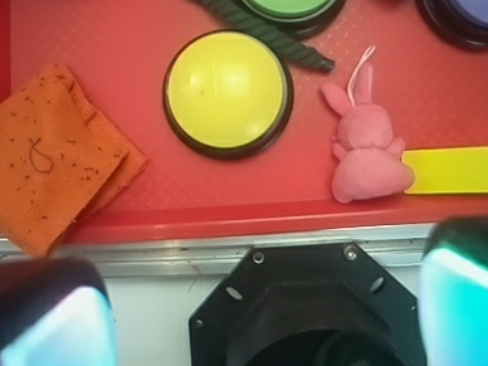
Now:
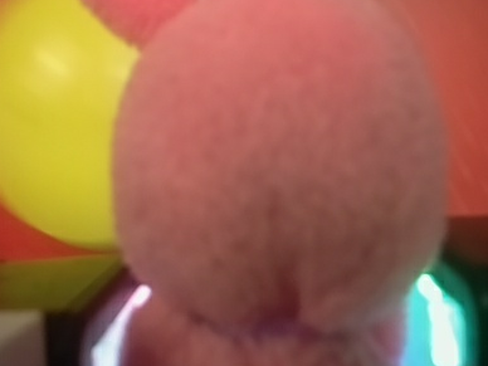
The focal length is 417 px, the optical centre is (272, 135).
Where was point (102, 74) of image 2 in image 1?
[236, 77]
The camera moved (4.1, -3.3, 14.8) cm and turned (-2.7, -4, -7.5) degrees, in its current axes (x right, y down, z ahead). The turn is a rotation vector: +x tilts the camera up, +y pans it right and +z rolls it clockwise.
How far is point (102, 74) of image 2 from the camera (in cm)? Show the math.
In image 1: (236, 77)
Lens distortion: small
Without the rotation = (236, 77) rotated by (2.7, 4, 7.5) degrees = (274, 55)
Parallax in x = 274 − 102 = 172 px
Pixels from centre = 274 − 272 = 2 px
Depth = (focal length × move right − pixels from centre × move ahead) / parallax = (417 × 4.1 − 2 × 14.8) / 172 = (1709.7 − 29.6) / 172 = 1680.1 / 172 = 9.8 cm
